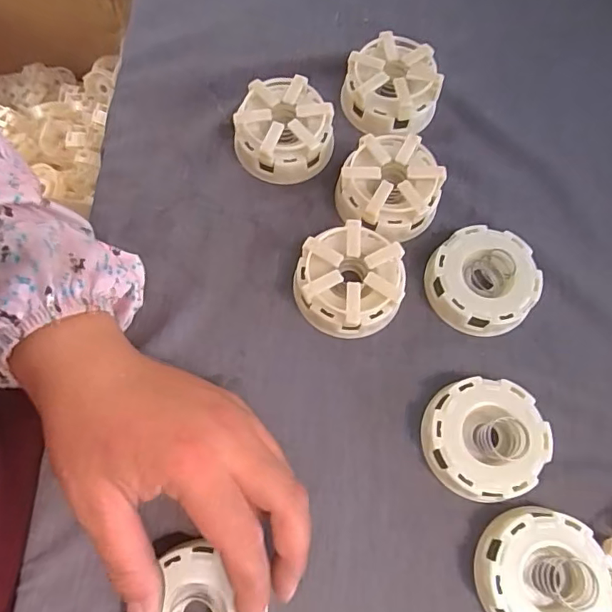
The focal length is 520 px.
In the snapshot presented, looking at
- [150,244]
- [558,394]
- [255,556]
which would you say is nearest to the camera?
[255,556]

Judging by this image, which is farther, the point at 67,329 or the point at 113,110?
the point at 113,110

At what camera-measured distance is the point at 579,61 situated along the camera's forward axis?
393mm

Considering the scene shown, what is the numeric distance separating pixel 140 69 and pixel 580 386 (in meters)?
0.364

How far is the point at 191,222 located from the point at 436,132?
18.1cm

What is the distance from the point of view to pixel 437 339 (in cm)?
31.9

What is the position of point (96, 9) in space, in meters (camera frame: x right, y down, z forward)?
(-0.395, -0.559, 0.984)

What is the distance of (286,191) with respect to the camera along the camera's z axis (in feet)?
1.148

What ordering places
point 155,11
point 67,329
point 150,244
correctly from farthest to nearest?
point 155,11, point 150,244, point 67,329

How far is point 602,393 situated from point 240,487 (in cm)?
21.7

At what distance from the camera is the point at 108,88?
1.002m

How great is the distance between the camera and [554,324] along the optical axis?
1.054ft

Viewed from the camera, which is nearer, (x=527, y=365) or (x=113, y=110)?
(x=527, y=365)

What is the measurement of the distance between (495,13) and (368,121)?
148 mm

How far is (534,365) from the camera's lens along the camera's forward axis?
0.311 m

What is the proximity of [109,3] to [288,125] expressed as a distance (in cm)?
85.2

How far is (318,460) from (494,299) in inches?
5.52

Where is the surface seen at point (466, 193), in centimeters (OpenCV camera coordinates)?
(10.9, -7.6, 35.2)

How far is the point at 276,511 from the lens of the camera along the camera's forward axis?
0.800 ft

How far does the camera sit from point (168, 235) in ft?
1.113

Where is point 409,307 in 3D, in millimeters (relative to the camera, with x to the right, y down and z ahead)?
(64, 1, 324)

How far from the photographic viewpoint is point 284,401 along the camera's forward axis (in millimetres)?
306

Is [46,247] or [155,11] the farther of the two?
[155,11]
